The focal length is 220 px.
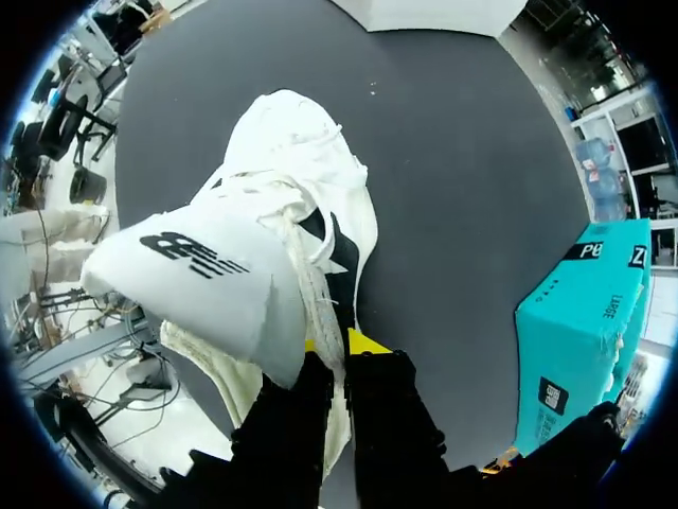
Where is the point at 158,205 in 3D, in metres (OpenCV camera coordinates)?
(-0.207, -0.051, 0.188)

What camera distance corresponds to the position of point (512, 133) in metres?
0.20

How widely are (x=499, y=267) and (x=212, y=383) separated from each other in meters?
0.35

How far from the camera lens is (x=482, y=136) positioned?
7.90 inches

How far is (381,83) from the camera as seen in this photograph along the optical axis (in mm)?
196

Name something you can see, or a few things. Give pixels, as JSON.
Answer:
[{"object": "folded-out tongue", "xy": [200, 271]}]

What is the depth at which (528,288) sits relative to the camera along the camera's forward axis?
205 millimetres

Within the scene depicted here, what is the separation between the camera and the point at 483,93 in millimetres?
201

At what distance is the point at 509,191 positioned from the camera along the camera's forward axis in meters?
0.20

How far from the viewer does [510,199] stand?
0.20m

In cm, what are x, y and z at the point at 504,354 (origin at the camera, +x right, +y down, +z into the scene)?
(20.9, 13.3, 20.6)

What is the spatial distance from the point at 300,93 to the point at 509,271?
303 mm

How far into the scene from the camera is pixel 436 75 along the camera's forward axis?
0.20m

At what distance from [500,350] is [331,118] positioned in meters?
0.33

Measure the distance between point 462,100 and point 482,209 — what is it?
0.14 meters
